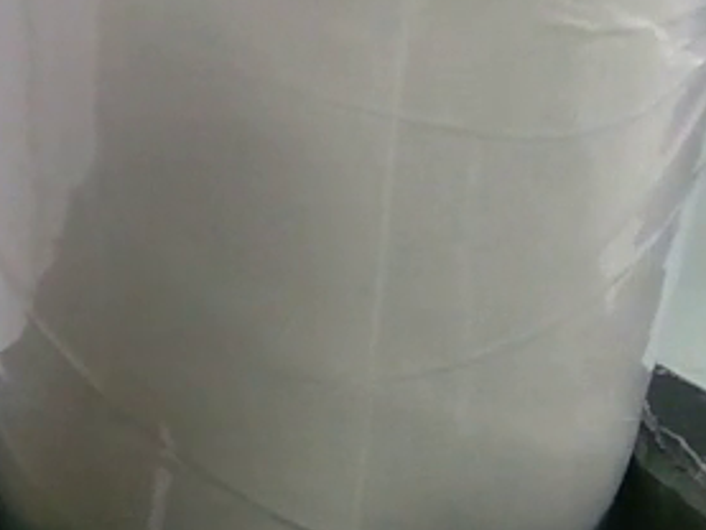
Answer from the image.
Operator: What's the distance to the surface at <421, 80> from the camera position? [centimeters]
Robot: 6.2 cm.
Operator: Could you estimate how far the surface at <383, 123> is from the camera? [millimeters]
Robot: 63 mm.
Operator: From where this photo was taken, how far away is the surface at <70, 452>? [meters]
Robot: 0.080 m.
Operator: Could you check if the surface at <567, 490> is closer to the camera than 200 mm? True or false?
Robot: True.
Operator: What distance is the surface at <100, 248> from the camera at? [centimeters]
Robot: 7.0 cm.
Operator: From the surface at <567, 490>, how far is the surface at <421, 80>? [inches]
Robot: 1.6 in.
